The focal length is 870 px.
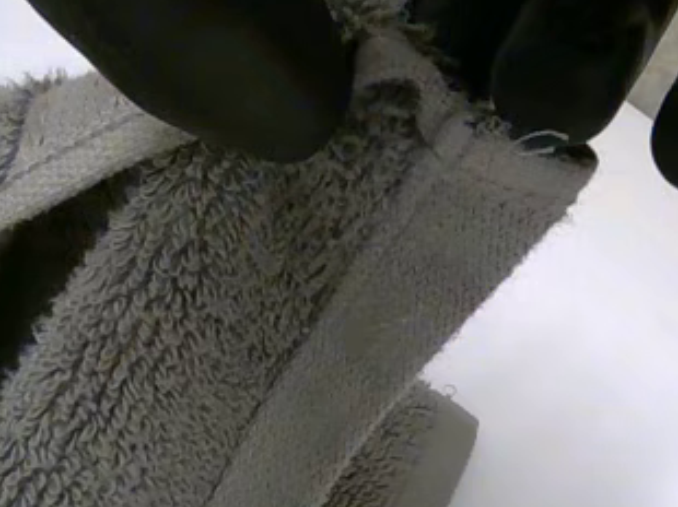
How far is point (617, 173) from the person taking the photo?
52.1 cm

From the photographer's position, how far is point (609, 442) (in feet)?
1.04

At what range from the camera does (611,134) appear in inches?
21.74

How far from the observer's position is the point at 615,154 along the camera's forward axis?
1.751 ft
